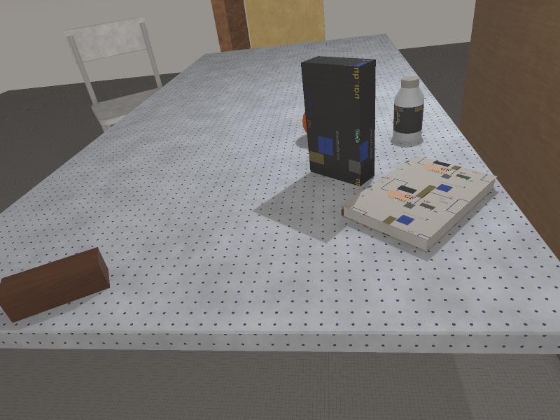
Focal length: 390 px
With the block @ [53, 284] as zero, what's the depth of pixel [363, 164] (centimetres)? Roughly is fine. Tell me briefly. Close to 14 cm.
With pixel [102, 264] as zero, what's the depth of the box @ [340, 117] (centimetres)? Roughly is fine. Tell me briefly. Close to 9 cm.
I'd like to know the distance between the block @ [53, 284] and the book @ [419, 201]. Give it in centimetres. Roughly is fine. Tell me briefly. ~45 cm
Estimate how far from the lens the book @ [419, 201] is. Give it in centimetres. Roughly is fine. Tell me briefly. Looks like 50 cm.
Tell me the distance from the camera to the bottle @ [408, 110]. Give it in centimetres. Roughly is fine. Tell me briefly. About 67 cm from the camera.
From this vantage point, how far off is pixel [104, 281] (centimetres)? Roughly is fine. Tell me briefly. It's roughly 45 cm from the lens.
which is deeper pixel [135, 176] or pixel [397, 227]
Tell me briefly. Pixel [135, 176] sits farther back.
